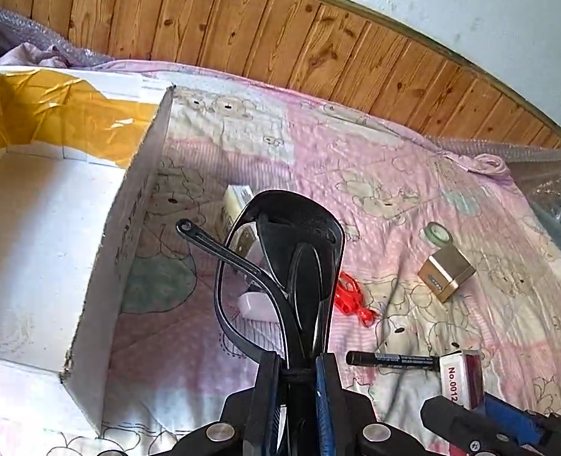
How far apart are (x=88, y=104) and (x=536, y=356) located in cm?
66.2

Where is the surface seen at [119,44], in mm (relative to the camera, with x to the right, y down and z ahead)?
(-308, -359, 577)

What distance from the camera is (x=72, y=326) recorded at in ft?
0.833

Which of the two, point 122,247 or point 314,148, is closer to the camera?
point 122,247

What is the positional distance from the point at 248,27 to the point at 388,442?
673mm

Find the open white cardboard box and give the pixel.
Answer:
(133,235)

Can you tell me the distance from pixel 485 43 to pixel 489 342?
61.2 centimetres

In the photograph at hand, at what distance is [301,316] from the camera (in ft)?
0.392

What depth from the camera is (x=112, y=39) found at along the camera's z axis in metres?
0.569

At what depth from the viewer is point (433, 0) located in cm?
55.3

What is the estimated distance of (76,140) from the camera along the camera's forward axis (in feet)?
1.211

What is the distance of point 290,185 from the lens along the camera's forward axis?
1.581 feet

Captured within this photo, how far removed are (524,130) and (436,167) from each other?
317 mm

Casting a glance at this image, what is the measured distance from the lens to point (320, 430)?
0.269ft

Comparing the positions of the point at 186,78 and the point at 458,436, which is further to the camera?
the point at 186,78

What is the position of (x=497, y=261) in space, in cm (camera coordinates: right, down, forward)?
(37.3, 5.0, 53.8)

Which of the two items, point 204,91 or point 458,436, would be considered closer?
point 458,436

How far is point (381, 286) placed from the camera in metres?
0.398
